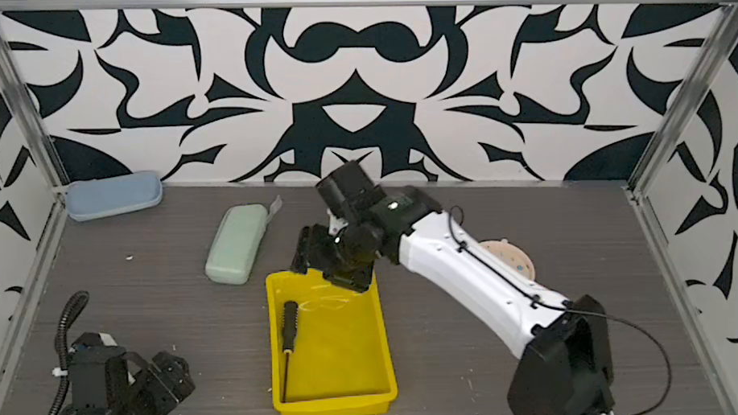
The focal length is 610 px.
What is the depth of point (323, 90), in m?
1.116
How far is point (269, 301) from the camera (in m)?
0.972
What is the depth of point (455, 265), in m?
0.629
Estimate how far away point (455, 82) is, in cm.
111.1
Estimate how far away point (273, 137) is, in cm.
119.6
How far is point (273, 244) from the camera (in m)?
1.147
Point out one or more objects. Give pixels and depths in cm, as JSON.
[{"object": "black handled screwdriver", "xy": [290, 306], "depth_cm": 102.8}, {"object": "green zippered case", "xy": [234, 251], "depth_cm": 108.5}]
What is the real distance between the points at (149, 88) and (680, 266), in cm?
105.1
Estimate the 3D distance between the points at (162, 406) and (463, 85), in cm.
75.8
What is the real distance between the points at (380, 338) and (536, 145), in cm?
56.0
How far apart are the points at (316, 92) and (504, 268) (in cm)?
61.8
